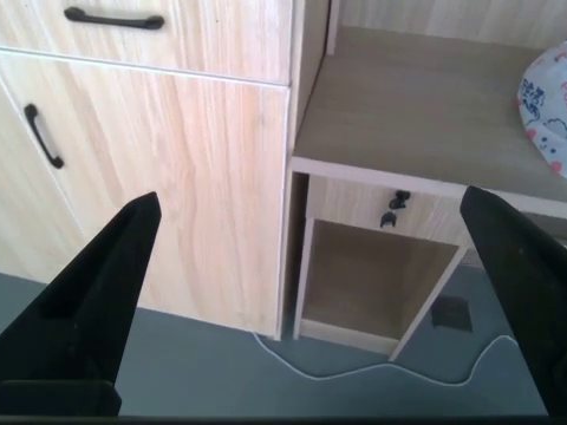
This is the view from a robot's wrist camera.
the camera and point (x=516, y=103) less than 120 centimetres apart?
Yes.
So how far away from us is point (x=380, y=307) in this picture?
I'd say 99.4 centimetres.
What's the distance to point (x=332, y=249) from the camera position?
109.7 centimetres from the camera.
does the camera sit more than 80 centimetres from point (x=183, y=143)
No.
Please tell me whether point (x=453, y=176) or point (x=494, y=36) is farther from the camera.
Probably point (x=494, y=36).
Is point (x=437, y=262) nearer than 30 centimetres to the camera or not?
No.
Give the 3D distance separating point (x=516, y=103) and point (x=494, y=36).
Somewhere around 20.4 centimetres.
